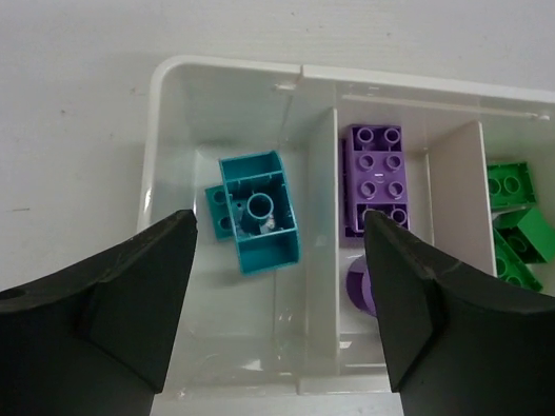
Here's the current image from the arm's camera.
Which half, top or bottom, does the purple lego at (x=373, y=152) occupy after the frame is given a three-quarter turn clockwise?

top

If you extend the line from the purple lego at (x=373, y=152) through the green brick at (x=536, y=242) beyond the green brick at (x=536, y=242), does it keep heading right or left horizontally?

right

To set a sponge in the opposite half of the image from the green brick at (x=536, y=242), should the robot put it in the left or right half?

left

